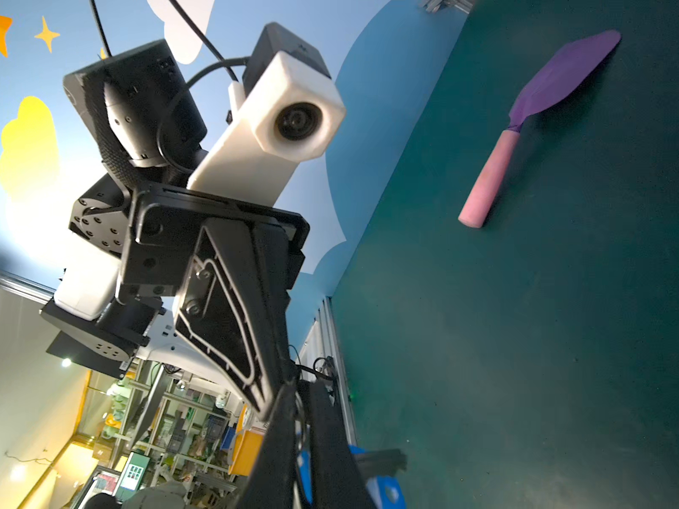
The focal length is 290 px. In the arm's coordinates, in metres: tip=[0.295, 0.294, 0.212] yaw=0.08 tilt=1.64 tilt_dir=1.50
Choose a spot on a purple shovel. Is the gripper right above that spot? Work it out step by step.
Purple shovel: pixel (565, 75)
Spot straight below the gripper: right of the image
Offset right in the image ≈ 0.233 m (measured parallel to the ground, though from here the point appears left of the landing spot)
Offset up in the image ≈ 0.231 m
Image right, in the arm's axes = (cos(yaw), sin(yaw)) = (cos(0.08), sin(0.08)) = (0.997, 0.080)
Image up, in the arm's axes = (-sin(yaw), cos(yaw)) = (-0.080, 0.997)
Move = offset right * image right + offset up * image up = 0.233 * (0.997, 0.080) + 0.231 * (-0.080, 0.997) = (0.214, 0.249) m
New position = tip + move = (0.295, 0.294) + (0.214, 0.249) = (0.509, 0.543) m
Length of the move = sqrt(0.214^2 + 0.249^2) = 0.328 m
Lined up (within 0.02 m)? 0.328 >= 0.02, so no
